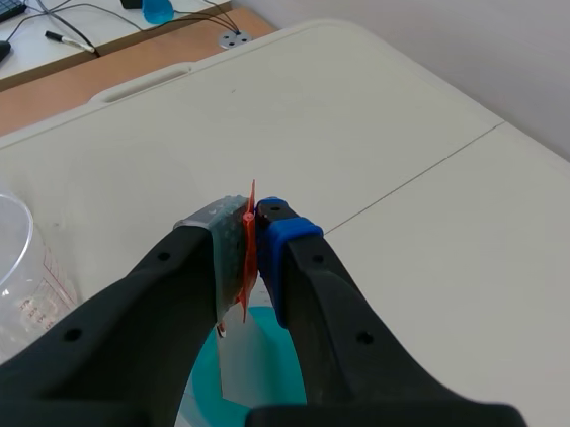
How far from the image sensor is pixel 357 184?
0.353 metres

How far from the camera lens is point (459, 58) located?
1.817 ft

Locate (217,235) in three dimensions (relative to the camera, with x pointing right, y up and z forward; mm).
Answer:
(-18, -6, 106)

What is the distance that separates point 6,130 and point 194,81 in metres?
0.480

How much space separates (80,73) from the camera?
798 millimetres

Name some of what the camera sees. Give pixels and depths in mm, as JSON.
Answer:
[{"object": "orange handle", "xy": [251, 251], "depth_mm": 125}]

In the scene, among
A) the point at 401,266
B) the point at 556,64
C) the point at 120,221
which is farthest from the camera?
the point at 556,64

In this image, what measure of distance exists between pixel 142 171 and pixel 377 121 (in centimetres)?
23.3

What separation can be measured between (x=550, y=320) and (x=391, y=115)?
0.756ft

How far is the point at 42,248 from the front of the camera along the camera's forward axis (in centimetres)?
23.6

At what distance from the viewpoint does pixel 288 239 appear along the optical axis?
101 mm

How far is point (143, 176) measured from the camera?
360 millimetres

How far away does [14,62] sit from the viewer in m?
0.806

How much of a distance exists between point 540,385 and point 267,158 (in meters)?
0.271

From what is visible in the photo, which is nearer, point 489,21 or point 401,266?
point 401,266

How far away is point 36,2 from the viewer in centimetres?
94.2

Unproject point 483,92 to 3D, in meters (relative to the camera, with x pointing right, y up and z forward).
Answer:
(0.283, 0.173, 0.552)

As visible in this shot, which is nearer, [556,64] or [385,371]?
[385,371]
